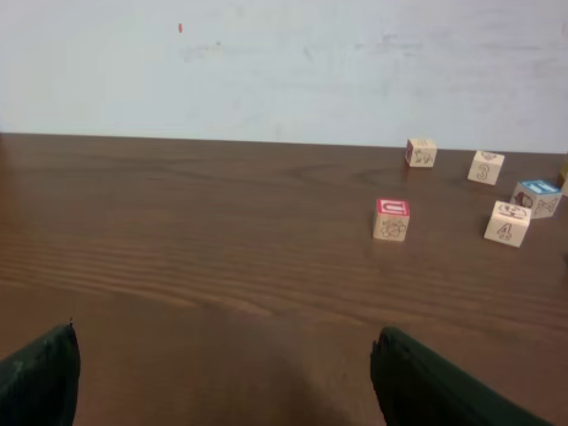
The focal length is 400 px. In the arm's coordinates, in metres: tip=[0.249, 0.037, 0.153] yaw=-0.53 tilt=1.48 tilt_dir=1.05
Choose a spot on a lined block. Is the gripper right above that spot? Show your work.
Lined block: at (537, 194)
Spot straight below the gripper: below the image
Error right in the image ≈ 0.313 m
Error up in the image ≈ 0.287 m
Image right, in the arm's axes = (cos(yaw), sin(yaw)) = (cos(-0.53), sin(-0.53)) = (0.863, -0.506)
Image up, in the arm's axes = (-sin(yaw), cos(yaw)) = (0.506, 0.863)
Move = error right · image right + error up · image up = 0.313 · (0.863, -0.506) + 0.287 · (0.506, 0.863) = (0.415, 0.089) m
Target = tip + move = (0.249, 0.037) + (0.415, 0.089) = (0.664, 0.126) m
Distance to move = √(0.415² + 0.089²) = 0.424 m
Lined up (within 0.02 m)? 0.424 ≥ 0.02, so no
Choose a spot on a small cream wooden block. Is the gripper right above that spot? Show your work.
Small cream wooden block: at (510, 216)
Spot straight below the gripper: below the image
Error right in the image ≈ 0.263 m
Error up in the image ≈ 0.249 m
Image right, in the arm's axes = (cos(yaw), sin(yaw)) = (cos(-0.53), sin(-0.53)) = (0.863, -0.506)
Image up, in the arm's axes = (-sin(yaw), cos(yaw)) = (0.506, 0.863)
Move = error right · image right + error up · image up = 0.263 · (0.863, -0.506) + 0.249 · (0.506, 0.863) = (0.353, 0.082) m
Target = tip + move = (0.249, 0.037) + (0.353, 0.082) = (0.602, 0.119) m
Distance to move = √(0.353² + 0.082²) = 0.362 m
Lined up (within 0.02 m)? 0.362 ≥ 0.02, so no
